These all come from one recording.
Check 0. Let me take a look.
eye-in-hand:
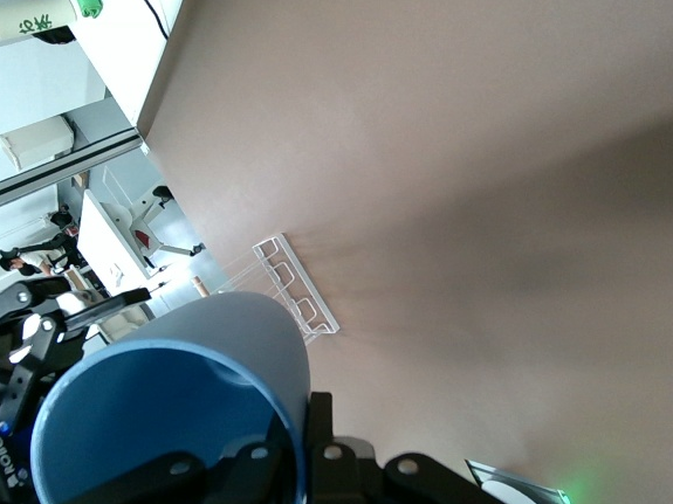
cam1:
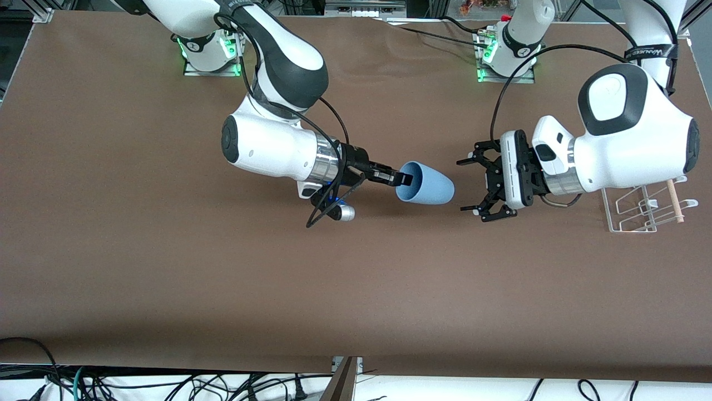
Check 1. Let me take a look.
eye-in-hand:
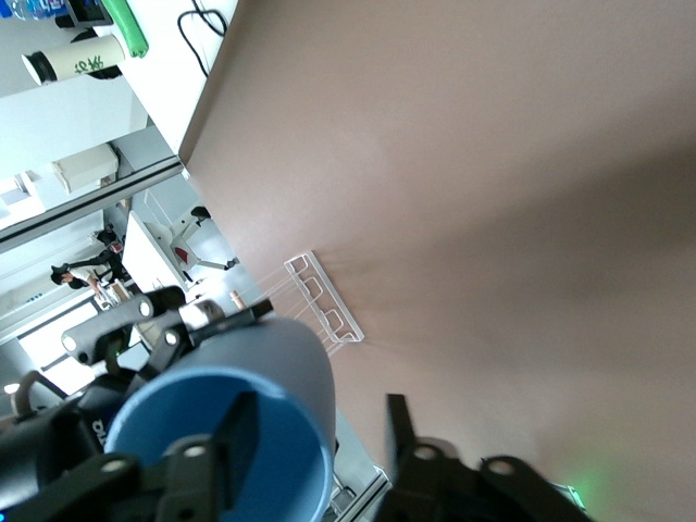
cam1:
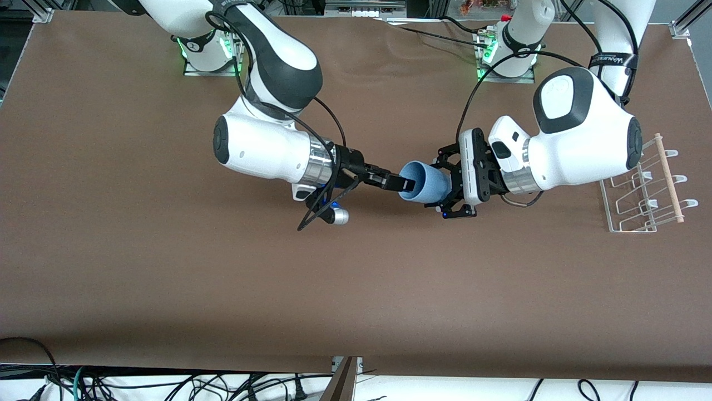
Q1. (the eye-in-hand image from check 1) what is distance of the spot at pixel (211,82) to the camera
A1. 83.0 centimeters

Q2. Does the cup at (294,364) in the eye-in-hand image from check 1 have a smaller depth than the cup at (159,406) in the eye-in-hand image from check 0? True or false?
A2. true

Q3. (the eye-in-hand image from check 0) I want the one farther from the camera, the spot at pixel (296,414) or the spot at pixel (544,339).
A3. the spot at pixel (544,339)

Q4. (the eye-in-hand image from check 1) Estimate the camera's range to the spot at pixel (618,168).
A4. 38.2 centimeters

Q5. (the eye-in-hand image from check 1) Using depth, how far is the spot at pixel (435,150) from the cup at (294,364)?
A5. 42.2 centimeters

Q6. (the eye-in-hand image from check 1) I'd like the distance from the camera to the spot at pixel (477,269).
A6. 57.7 centimeters

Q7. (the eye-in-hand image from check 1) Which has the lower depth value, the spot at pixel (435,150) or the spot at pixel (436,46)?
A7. the spot at pixel (436,46)

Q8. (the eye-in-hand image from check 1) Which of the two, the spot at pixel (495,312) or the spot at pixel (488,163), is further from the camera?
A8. the spot at pixel (495,312)

